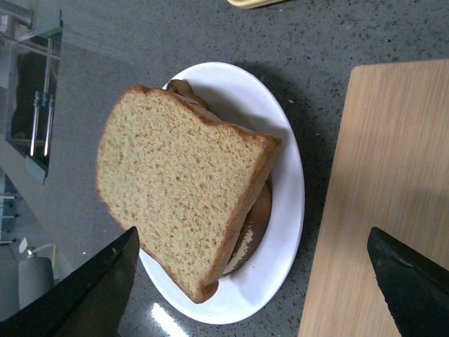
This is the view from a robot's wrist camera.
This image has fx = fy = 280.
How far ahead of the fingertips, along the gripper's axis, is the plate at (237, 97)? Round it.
Around 11 cm to go.
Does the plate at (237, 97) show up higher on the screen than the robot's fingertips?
Yes.
